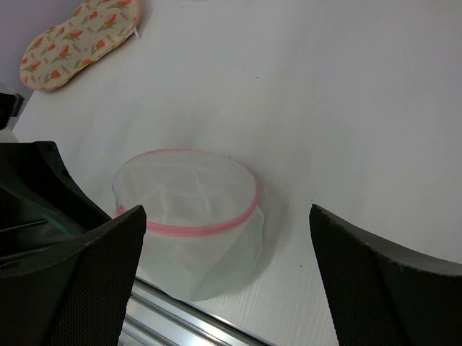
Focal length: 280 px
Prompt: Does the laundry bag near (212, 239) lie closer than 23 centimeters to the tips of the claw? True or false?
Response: true

